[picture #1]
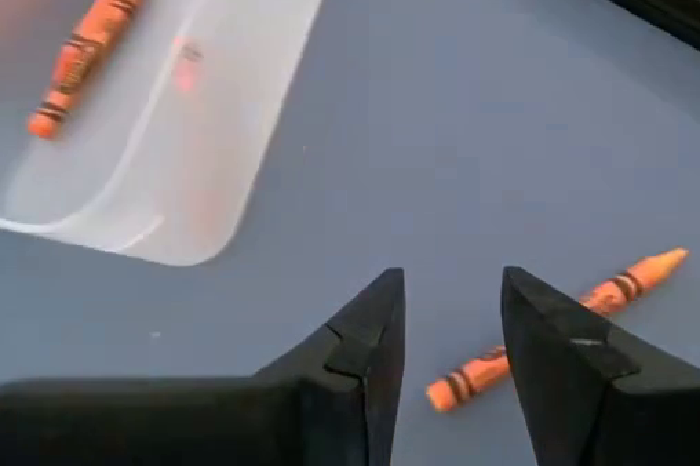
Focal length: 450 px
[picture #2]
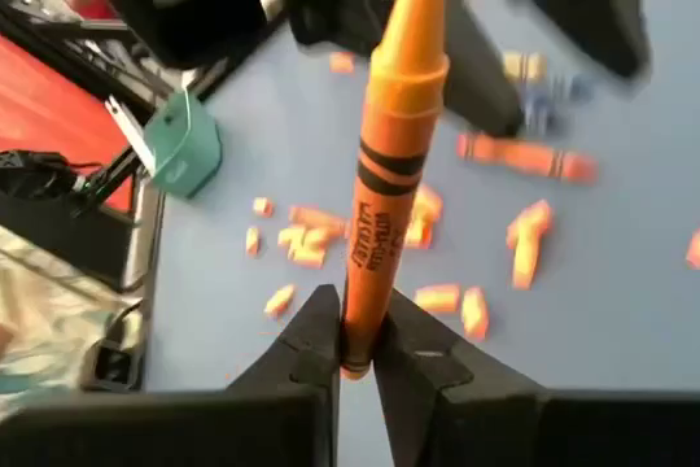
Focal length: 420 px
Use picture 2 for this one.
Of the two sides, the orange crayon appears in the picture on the right.
